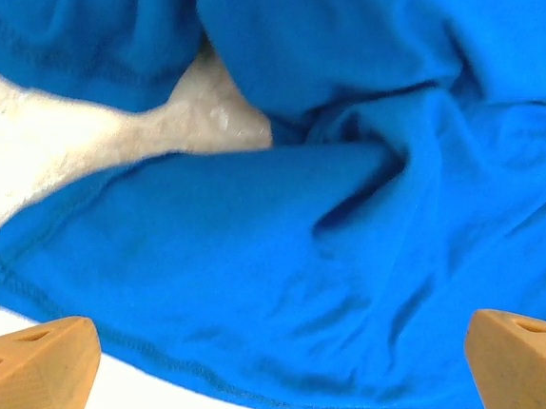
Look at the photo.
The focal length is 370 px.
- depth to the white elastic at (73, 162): no white elastic in this image
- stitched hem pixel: (164, 358)
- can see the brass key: no
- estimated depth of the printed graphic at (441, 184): no printed graphic in view
